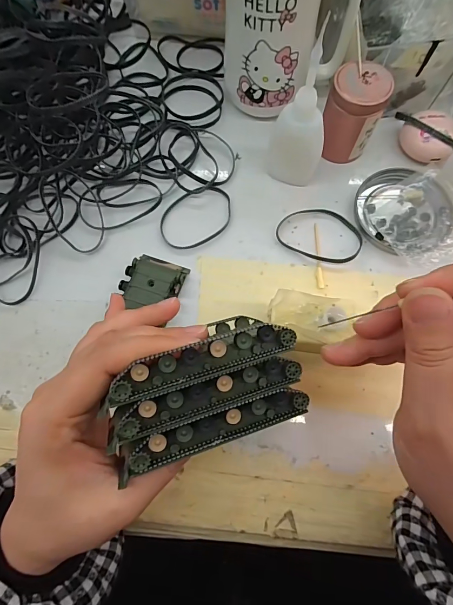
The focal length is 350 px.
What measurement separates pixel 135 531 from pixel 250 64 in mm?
360

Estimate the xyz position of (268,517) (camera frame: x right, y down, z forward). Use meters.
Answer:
(0.028, 0.142, 0.231)

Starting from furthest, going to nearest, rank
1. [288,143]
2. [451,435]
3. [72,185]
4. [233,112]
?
[233,112] > [72,185] > [288,143] > [451,435]

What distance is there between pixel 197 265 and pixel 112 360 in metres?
0.147

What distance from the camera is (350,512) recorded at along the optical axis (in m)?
0.230

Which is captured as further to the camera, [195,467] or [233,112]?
[233,112]

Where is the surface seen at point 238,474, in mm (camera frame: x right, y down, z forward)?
(8, 118, 238)

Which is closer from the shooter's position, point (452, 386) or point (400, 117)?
point (452, 386)

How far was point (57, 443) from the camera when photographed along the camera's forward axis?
154 mm

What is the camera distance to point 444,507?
0.147 metres

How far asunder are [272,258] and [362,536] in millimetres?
205

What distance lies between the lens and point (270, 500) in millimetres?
234

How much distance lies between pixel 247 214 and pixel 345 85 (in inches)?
4.65

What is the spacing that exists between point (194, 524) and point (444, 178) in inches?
12.92

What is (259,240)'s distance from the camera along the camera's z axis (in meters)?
0.294

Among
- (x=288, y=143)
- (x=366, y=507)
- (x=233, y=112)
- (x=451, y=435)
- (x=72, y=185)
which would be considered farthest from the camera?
(x=233, y=112)

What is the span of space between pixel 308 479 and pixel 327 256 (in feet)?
0.552

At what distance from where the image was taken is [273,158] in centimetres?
29.5

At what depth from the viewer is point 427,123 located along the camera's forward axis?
0.295 m

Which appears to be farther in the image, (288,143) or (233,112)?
(233,112)

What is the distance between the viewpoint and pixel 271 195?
1.009 feet

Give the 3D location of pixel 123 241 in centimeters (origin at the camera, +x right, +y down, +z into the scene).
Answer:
(-8.8, -5.3, 29.8)

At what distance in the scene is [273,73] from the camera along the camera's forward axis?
28.5 centimetres
